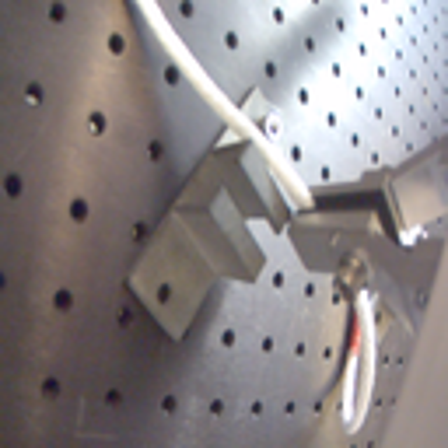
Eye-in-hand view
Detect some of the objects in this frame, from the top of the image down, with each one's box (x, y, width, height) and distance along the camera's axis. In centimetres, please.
- white cable: [130, 0, 185, 206]; 13.5 cm
- gray metal bracket: [130, 133, 157, 207]; 14.0 cm

